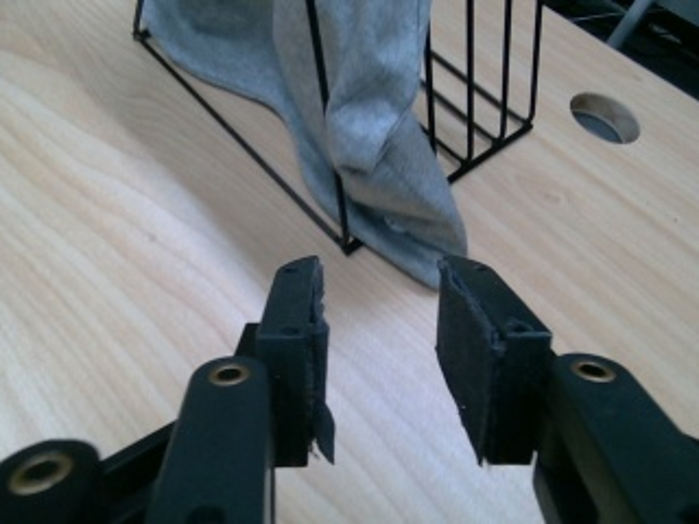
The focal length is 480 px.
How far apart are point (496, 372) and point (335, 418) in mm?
123

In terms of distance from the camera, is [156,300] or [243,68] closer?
[156,300]

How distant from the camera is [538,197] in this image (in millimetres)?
272

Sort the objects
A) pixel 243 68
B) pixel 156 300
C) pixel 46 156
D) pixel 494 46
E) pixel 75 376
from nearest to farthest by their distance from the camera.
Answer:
pixel 75 376 → pixel 156 300 → pixel 46 156 → pixel 243 68 → pixel 494 46

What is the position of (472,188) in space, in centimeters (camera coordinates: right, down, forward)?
(6.8, -4.1, 26.6)

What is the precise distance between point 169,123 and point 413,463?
205mm

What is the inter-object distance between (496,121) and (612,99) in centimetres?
10.6

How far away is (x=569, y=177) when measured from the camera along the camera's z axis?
28.5cm

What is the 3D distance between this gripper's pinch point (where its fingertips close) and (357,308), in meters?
0.100

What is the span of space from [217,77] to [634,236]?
0.829 ft

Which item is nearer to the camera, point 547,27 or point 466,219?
point 466,219

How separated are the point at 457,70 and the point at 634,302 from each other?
0.593ft

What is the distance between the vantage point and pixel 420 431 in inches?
7.39

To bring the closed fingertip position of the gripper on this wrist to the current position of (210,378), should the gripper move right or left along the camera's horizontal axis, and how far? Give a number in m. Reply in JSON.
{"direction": "left", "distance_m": 0.026}

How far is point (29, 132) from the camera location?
0.231 meters

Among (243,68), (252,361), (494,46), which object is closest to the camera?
(252,361)

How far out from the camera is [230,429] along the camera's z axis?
0.188ft

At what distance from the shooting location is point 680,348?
0.234 meters

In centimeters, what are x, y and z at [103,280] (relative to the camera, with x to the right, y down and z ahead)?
(-10.3, 0.8, 19.7)

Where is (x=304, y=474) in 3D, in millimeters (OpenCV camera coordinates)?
(-16, 77, 172)

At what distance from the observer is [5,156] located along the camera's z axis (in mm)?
221

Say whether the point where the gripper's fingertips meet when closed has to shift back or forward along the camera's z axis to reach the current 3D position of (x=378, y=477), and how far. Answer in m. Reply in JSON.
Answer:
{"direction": "forward", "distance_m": 0.063}

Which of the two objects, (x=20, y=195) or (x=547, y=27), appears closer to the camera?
(x=20, y=195)

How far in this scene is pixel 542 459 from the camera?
0.073 m

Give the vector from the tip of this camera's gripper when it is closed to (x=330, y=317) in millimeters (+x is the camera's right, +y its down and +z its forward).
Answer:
(-15, 18, 94)

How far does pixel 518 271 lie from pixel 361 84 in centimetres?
13.6

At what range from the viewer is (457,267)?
95 mm
